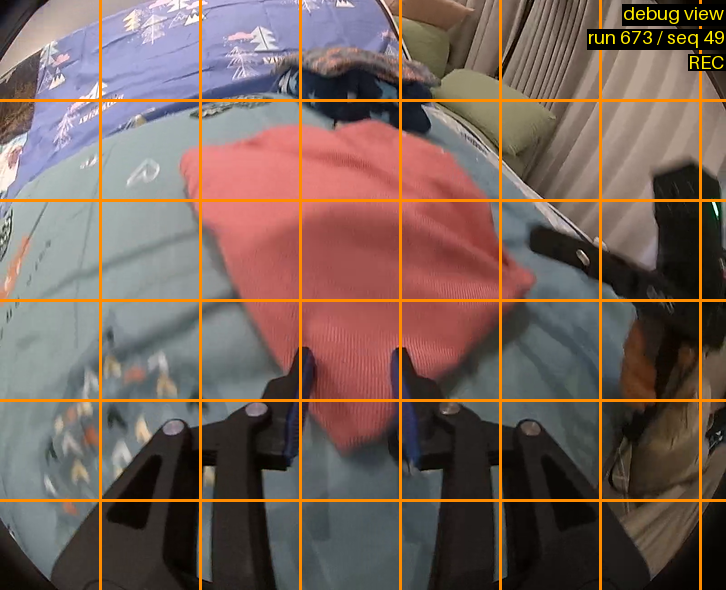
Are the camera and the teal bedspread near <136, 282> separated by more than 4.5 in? yes
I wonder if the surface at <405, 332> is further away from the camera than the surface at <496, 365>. no
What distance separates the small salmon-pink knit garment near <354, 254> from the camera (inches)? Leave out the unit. 5.9
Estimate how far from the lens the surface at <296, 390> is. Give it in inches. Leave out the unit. 3.5
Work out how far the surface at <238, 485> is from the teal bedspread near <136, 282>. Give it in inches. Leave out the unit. 6.8
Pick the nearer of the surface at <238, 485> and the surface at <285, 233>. surface at <238, 485>
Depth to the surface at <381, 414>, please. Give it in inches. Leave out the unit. 4.6
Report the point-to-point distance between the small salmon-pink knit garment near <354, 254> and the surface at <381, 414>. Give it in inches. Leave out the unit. 3.2
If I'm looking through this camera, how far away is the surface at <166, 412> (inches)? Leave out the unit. 4.5
